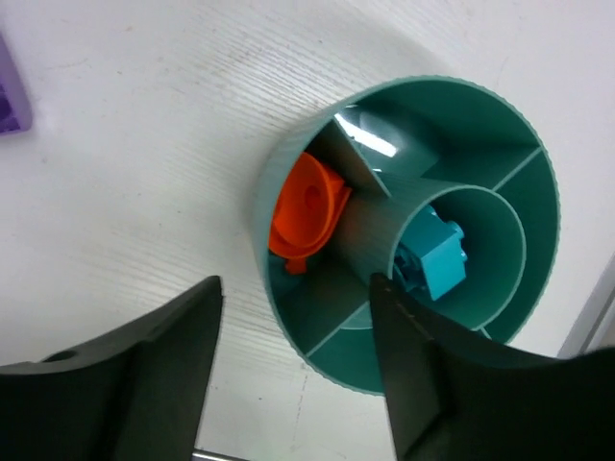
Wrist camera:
If horizontal pixel positions are counted from the image's right edge, is the teal brick @ (x=437, y=263)'s value larger or smaller than the gripper's?
Smaller
Hauling the purple brick @ (x=8, y=101) over to the teal brick @ (x=437, y=263), which side of the purple brick @ (x=8, y=101) is the leading side, left or right?
Right
Would a sideways shift to the camera's right take the gripper toward or away from the purple brick @ (x=8, y=101)?
Away from
